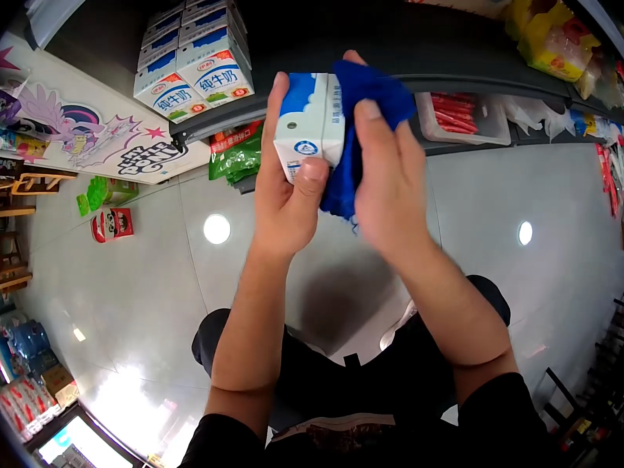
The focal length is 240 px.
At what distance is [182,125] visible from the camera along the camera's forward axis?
29.6 cm

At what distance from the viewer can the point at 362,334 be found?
709 millimetres

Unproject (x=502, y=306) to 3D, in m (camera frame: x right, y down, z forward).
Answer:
(0.328, 0.129, 0.304)

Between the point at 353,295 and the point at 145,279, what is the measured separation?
0.751 meters

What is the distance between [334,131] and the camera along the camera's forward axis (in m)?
0.130

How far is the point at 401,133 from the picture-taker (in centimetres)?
13.3

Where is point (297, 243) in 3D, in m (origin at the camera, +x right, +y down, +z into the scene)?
(-0.012, 0.008, 0.198)

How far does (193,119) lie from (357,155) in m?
0.287

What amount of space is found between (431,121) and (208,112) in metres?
0.442

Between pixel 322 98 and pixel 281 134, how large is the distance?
1.47 inches

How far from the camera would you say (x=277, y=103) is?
138 millimetres

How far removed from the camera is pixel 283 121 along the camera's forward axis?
0.434 ft

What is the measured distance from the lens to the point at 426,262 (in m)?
0.165

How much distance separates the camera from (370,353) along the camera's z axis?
27.85 inches

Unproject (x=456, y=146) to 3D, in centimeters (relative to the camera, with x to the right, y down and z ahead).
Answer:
(37.2, -22.2, 50.3)

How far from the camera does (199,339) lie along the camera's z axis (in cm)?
34.3
